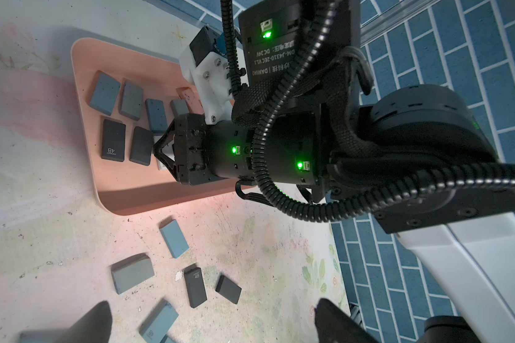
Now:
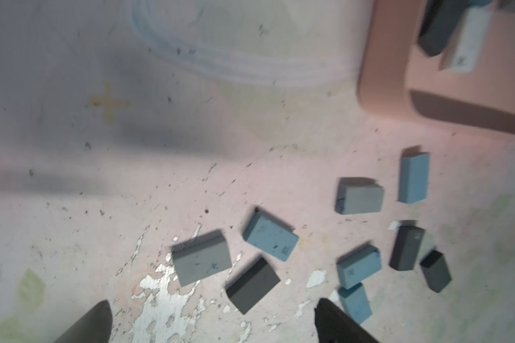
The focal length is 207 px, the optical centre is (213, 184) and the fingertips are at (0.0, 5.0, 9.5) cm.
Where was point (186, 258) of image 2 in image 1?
out of view
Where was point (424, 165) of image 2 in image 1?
[175, 228]
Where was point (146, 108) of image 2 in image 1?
out of view
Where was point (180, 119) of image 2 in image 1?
out of view
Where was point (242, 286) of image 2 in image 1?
out of view
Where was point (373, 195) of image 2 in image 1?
[142, 266]
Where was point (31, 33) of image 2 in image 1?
out of view
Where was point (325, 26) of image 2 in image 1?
[45, 172]
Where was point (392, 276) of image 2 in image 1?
[198, 312]
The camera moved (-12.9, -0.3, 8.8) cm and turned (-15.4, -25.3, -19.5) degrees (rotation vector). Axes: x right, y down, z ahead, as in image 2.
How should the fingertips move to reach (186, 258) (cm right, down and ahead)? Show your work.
Match in image 1: out of view, so can't triangulate
Depth by eye ≈ 15.6 cm
Right of the camera ≈ -2.0 cm
Down from the camera ≈ 5.1 cm
From the fingertips = (right, down, depth) − fingertips = (-2.0, 5.1, 15.6) − (0.0, 5.0, 9.5) = (-2.0, 0.1, 6.1) cm
Between the fingers? no
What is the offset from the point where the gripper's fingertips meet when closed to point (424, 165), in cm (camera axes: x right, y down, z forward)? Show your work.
Match in image 1: (175, 228)
Lens distortion: small
With the camera's turn undone = (175, 228) rotated by (15.4, 25.3, 19.5) degrees = (264, 173)
Shift in x = 264 − 424 = -160 px
Pixels from centre = 264 − 213 = 51 px
Depth = (focal length × move right − pixels from centre × move ahead) / shift = (207 × (-12.9) − 51 × 8.8) / (-160) = (-2670.3 − 448.8) / (-160) = -3119.1 / (-160) = 19.5 cm
Right of the camera = (x − centre x) × depth / focal length = (424 − 213) × 19.5 / 207 = 19.9 cm
Down from the camera = (y − centre y) × depth / focal length = (165 − 184) × 19.5 / 207 = -1.8 cm
From the fingertips = (right, down, depth) − fingertips = (19.9, -1.8, 19.5) − (0.0, 5.0, 9.5) = (19.9, -6.8, 10.0) cm
Between the fingers? no
